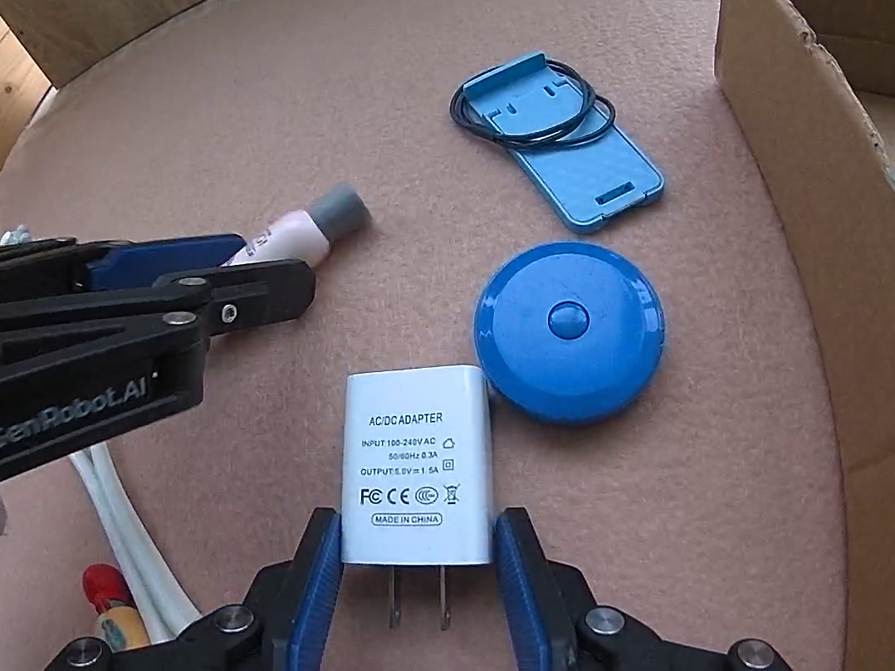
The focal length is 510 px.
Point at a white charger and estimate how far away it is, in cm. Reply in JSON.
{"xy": [417, 467], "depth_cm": 11.5}
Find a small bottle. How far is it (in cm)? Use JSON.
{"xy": [306, 235], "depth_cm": 14.8}
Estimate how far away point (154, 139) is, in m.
0.223
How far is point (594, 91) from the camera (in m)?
0.141
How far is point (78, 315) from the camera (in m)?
0.085
